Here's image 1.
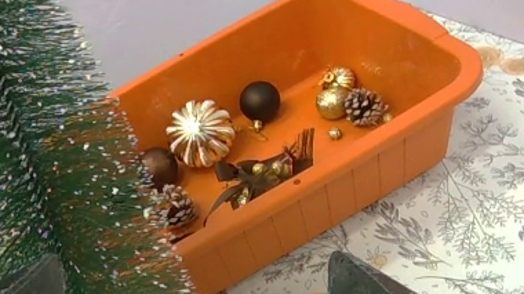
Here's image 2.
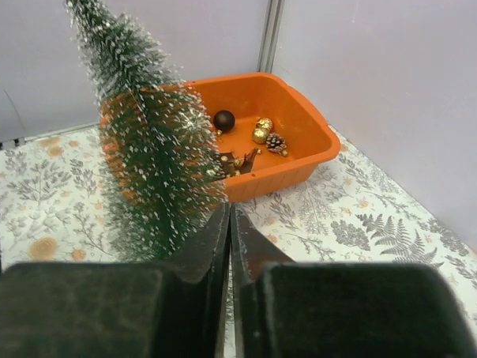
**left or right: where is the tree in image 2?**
Left.

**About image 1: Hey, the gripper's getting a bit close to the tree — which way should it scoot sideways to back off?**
Right.

